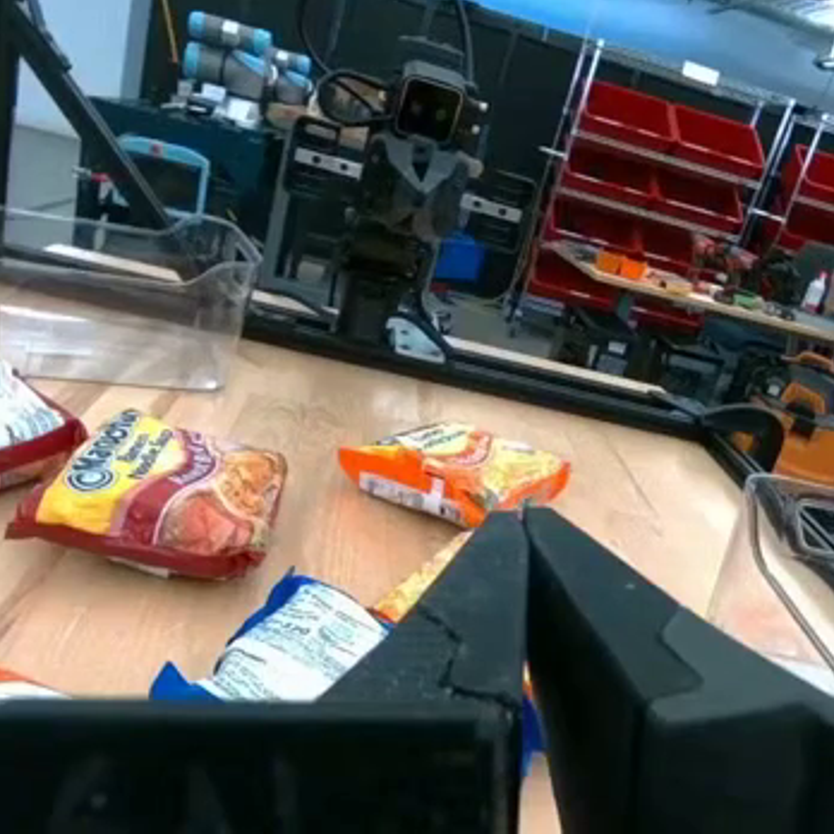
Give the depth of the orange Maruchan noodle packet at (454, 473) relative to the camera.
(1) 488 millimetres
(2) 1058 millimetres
(1) 488 millimetres
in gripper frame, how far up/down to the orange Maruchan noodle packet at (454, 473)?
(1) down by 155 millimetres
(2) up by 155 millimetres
(1) down by 155 millimetres
